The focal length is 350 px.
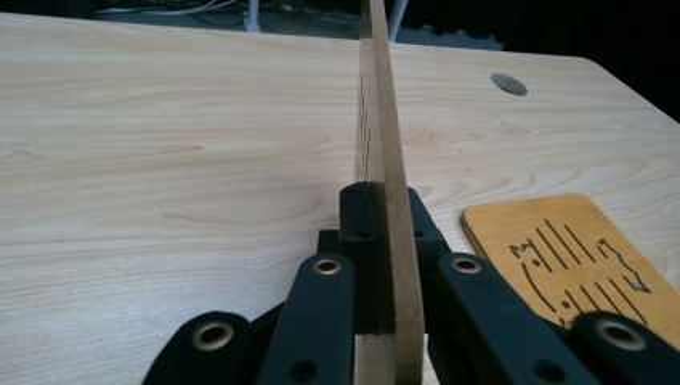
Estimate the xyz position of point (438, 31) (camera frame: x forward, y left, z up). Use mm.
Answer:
(2208, -626, 1030)

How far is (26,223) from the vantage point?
7.24 inches

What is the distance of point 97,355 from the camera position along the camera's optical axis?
0.153 meters

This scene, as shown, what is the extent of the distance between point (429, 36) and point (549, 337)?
2.316m

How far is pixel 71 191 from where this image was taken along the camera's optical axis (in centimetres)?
20.2

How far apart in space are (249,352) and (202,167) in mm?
200

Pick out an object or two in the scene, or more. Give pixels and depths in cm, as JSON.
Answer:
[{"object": "flat board", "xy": [578, 260], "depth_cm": 25.2}]

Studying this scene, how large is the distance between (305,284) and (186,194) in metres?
0.177

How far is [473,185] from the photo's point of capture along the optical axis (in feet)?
0.957

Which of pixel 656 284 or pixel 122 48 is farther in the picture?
pixel 122 48

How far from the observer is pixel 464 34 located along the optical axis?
7.451 feet

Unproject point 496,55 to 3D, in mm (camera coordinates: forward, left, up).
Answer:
(490, -221, 195)

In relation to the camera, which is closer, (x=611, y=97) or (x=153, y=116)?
(x=153, y=116)

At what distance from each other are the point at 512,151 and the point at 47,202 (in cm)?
36.6

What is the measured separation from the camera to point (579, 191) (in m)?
0.322

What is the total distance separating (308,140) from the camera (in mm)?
280

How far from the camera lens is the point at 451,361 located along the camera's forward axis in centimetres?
6.7

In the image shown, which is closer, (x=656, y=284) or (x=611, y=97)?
(x=656, y=284)
